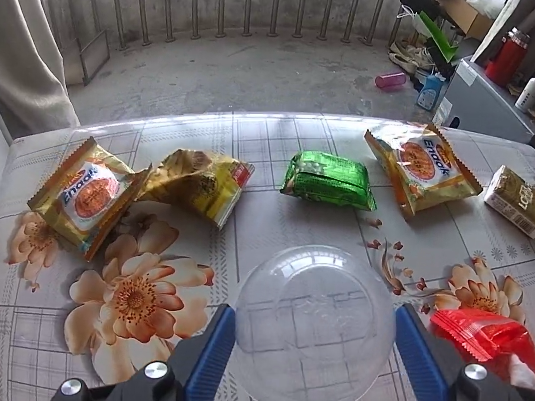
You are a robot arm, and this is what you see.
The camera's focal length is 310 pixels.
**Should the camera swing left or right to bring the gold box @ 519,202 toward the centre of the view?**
Right

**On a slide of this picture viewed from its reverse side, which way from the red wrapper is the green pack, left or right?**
Right

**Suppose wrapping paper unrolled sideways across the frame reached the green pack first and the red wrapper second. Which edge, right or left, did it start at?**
Left

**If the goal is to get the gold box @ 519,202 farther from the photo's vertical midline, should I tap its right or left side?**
Left

